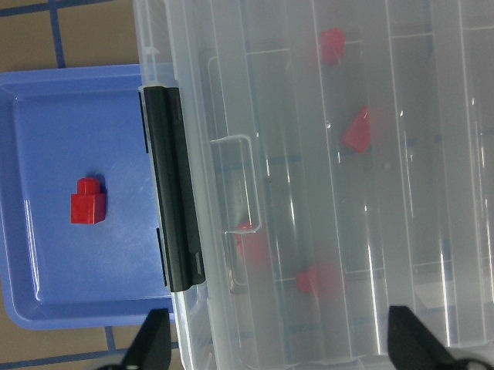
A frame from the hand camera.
Query: Along its longest axis, how long is the red block located at <88, 203>?
Result: About 5.7 cm.
